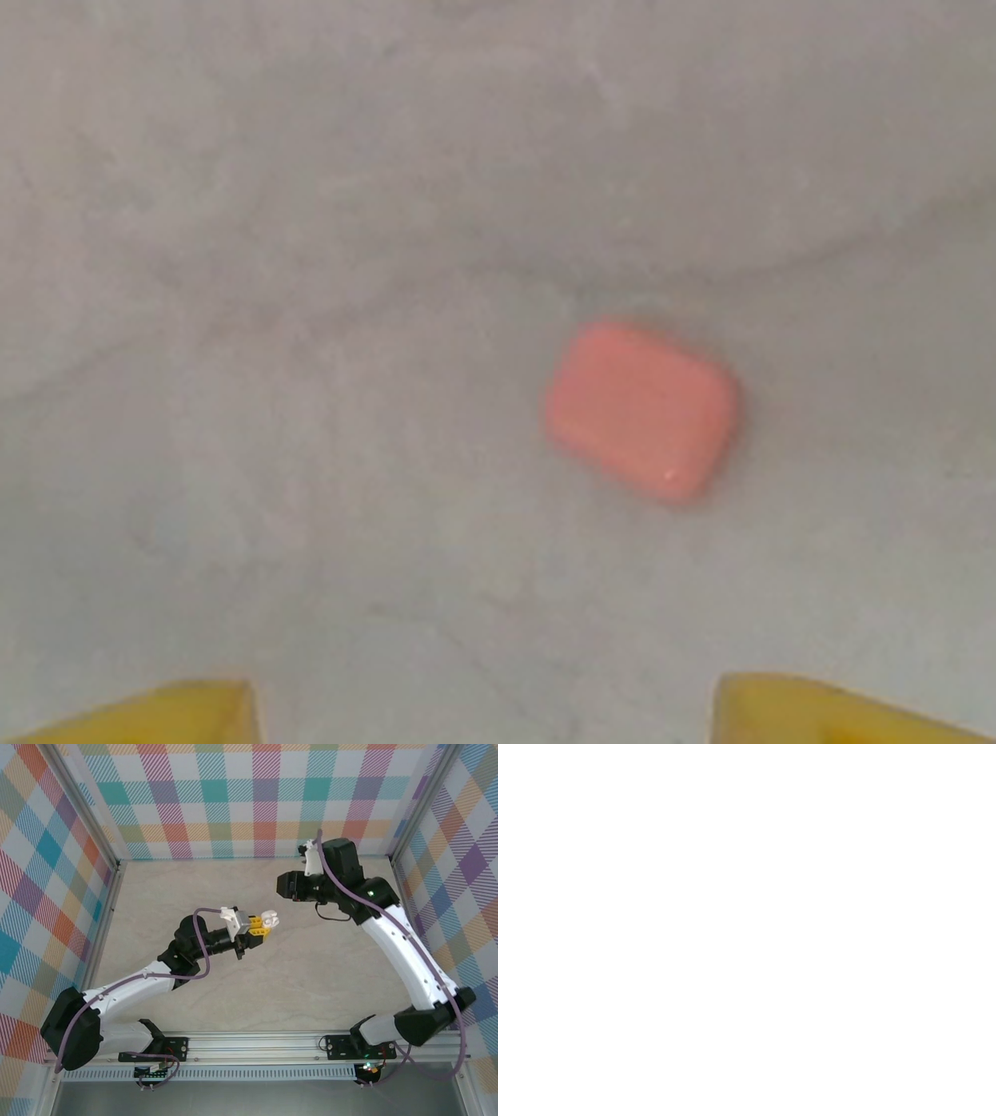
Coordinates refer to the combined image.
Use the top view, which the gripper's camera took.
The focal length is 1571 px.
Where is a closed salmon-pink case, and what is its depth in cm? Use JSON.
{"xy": [635, 407], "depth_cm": 47.0}
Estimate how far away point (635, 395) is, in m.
0.471
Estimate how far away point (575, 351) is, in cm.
48.8
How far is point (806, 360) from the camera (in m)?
0.467
